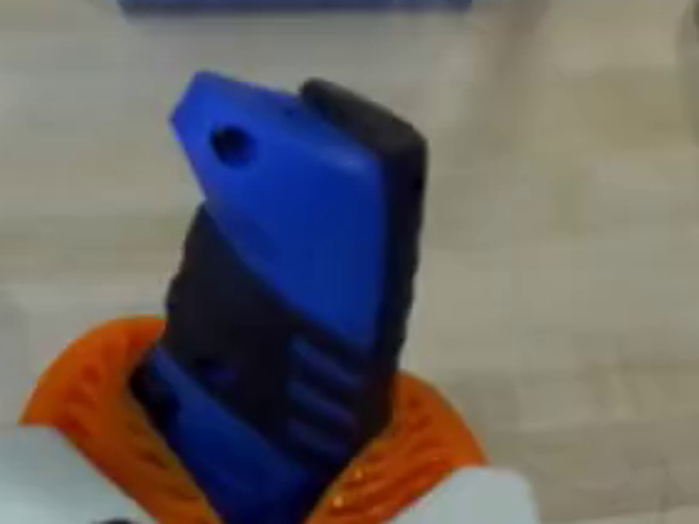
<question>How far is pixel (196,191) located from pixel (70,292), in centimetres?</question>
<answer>approximately 7.7 cm</answer>
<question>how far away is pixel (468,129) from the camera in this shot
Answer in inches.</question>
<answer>approximately 18.8 in</answer>
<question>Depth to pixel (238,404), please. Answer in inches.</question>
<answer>approximately 5.8 in</answer>
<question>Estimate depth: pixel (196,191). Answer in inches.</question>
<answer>approximately 17.0 in</answer>
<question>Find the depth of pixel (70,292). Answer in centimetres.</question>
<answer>approximately 40.4 cm</answer>
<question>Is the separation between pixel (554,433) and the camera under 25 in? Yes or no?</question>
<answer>yes</answer>
